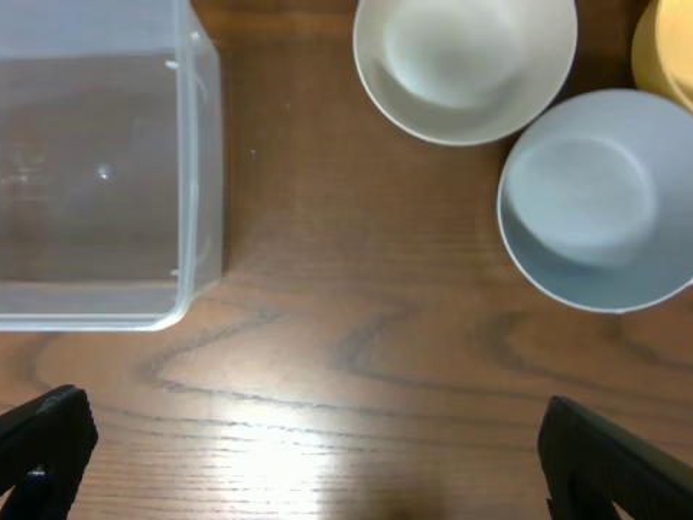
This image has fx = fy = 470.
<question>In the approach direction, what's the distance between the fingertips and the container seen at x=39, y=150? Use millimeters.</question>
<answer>258 mm</answer>
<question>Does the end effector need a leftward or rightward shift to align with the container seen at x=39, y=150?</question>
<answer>Left</answer>
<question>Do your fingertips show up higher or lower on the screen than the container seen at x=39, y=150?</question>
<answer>Lower</answer>
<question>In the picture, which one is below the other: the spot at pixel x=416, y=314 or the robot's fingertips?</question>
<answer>The robot's fingertips</answer>
